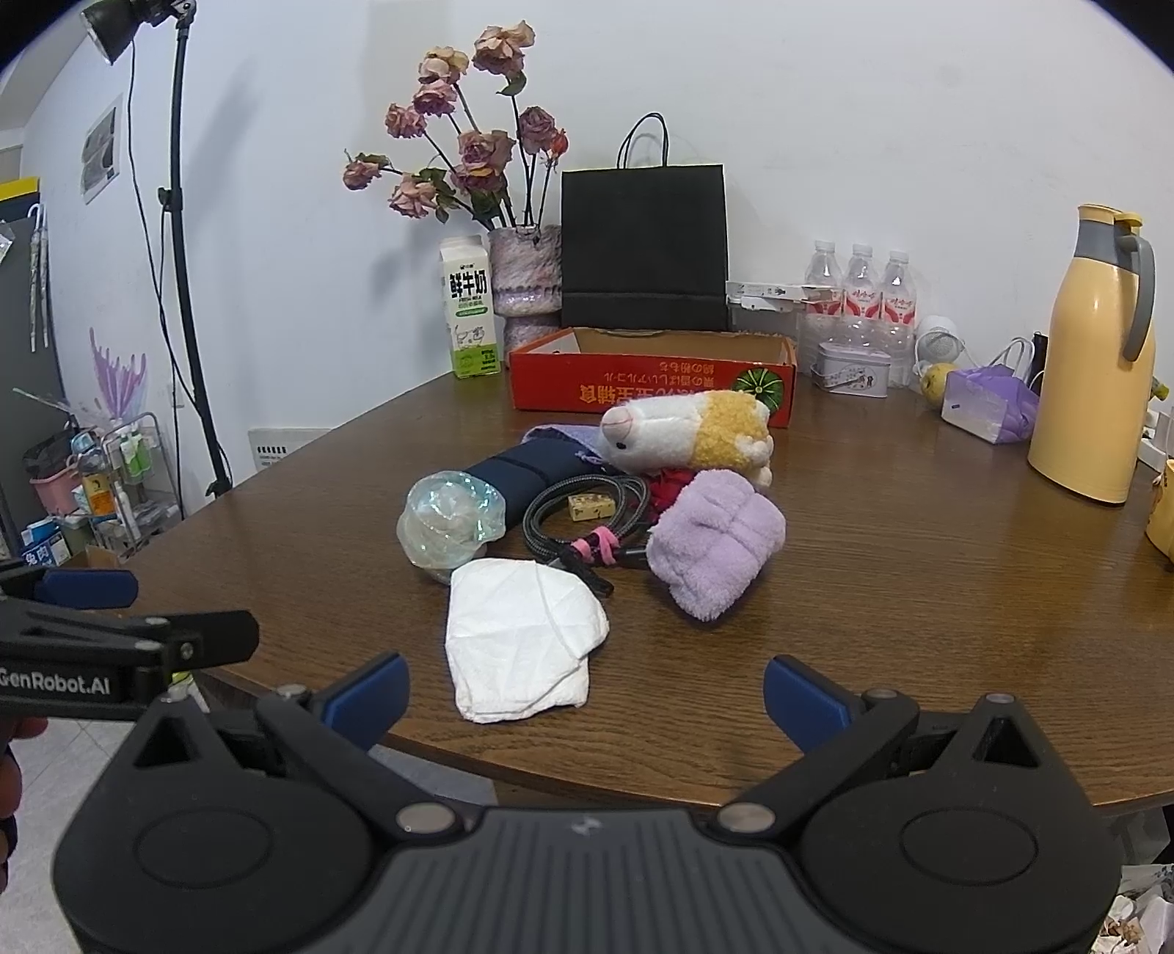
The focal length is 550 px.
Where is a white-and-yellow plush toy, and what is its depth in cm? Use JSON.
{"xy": [690, 437], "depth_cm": 34.8}
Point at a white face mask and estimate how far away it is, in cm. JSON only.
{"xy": [522, 635], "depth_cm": 26.3}
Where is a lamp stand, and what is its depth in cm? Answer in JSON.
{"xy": [180, 245], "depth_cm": 65.9}
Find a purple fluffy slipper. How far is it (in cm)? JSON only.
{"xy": [715, 539], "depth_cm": 26.8}
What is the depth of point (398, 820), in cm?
5.4
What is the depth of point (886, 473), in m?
0.452
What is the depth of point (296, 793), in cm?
5.4
